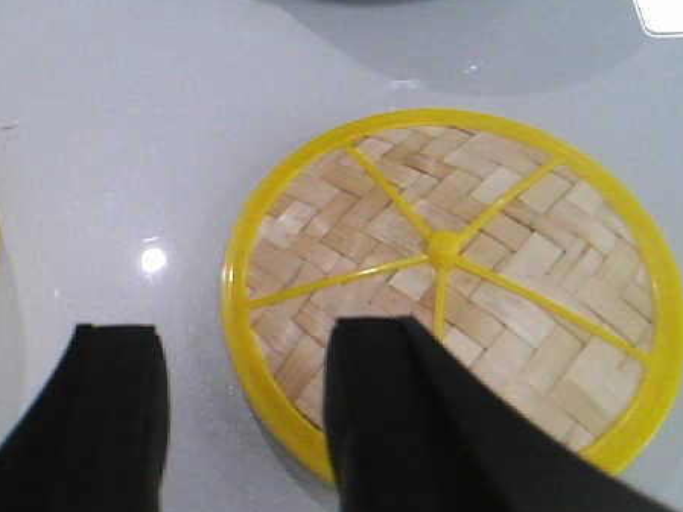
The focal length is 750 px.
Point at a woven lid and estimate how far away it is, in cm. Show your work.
Location: (466, 221)
Opposite edges: (223, 298), (680, 286)
Span in the image = sqrt((680 - 223)^2 + (298 - 286)^2) = 457 px
Real span ≈ 21.9 cm
Depth = focal length * real span / span in the image = 750 * 21.9 / 457 = 35.9 cm
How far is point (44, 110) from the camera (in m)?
0.503
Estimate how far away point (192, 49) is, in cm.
52.2
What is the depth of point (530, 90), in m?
0.465
